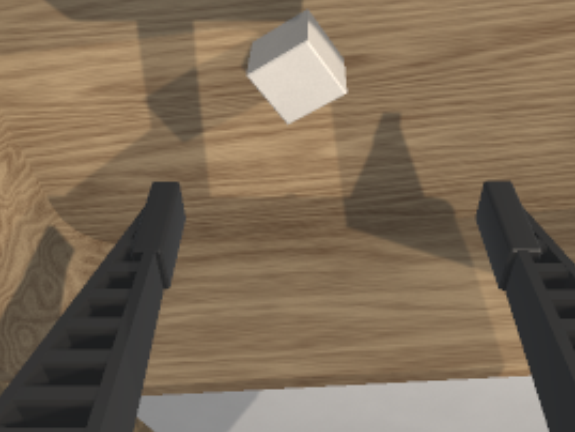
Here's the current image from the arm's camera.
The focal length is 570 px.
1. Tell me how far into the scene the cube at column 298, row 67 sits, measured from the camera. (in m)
Maybe 0.177 meters.
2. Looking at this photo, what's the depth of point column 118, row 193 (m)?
Close to 0.255 meters.
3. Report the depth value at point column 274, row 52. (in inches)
Point column 274, row 52 sits about 7.1 inches away.
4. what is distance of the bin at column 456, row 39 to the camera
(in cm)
The camera is 19.4 centimeters from the bin at column 456, row 39.
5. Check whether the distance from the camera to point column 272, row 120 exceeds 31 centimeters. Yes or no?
No.
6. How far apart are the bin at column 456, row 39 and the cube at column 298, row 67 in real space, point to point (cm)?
Best guess: 6.2 centimeters.
